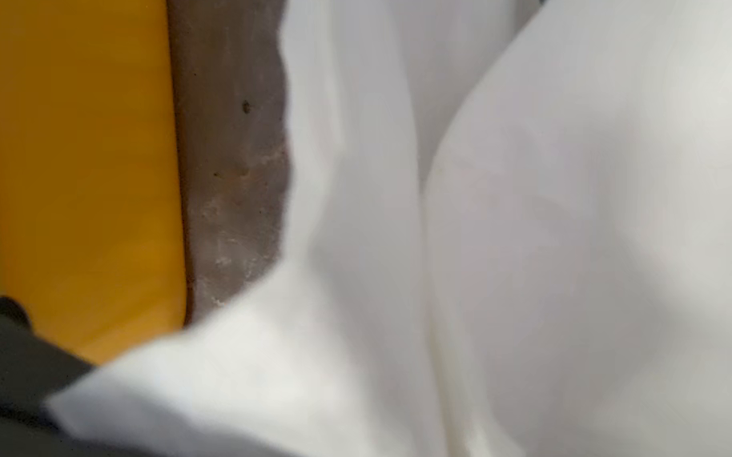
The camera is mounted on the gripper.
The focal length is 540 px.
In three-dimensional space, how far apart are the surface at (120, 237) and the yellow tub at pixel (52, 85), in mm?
Approximately 52 mm
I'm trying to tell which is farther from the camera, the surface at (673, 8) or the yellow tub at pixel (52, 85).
The yellow tub at pixel (52, 85)
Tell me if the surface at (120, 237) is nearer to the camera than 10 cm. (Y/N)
N
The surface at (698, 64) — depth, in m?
Approximately 0.064 m
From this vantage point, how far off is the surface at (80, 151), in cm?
Approximately 22.6 cm
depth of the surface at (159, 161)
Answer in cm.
Approximately 24.5 cm
